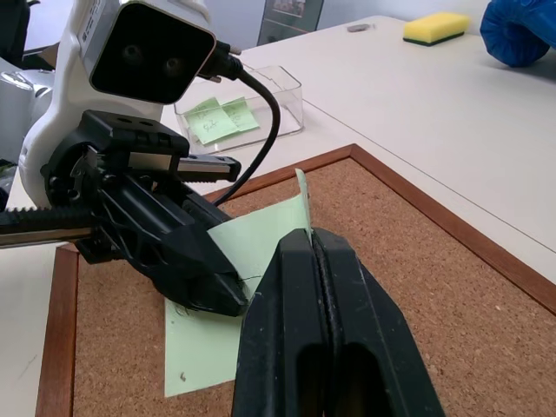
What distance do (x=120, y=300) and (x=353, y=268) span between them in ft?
0.68

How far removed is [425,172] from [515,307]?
15.5 centimetres

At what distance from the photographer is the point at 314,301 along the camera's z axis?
0.212 feet

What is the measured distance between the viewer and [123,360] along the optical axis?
7.80 inches

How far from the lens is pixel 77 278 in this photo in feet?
0.83

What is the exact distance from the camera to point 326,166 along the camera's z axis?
329 mm

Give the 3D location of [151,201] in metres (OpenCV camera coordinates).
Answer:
(-0.042, -0.003, 0.116)

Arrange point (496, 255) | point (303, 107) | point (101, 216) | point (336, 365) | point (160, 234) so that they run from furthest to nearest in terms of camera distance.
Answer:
1. point (303, 107)
2. point (496, 255)
3. point (101, 216)
4. point (160, 234)
5. point (336, 365)

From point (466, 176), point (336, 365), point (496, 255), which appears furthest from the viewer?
point (466, 176)

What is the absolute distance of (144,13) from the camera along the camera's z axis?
0.11 m

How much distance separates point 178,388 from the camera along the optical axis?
0.11m

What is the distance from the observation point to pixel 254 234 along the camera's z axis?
113mm

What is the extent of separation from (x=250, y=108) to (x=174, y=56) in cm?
30.1

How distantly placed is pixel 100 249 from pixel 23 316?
0.519 ft

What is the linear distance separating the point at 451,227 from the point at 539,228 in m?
0.07

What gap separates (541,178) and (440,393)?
22.7 centimetres

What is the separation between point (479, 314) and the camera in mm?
194

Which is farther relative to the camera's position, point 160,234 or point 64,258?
point 64,258

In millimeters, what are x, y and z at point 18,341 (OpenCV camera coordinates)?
(-170, 88, 224)

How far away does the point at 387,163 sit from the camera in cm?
33.8

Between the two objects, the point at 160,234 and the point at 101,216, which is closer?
the point at 160,234

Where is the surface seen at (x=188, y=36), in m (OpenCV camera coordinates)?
(-0.031, -0.064, 0.124)

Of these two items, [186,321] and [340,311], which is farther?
[186,321]
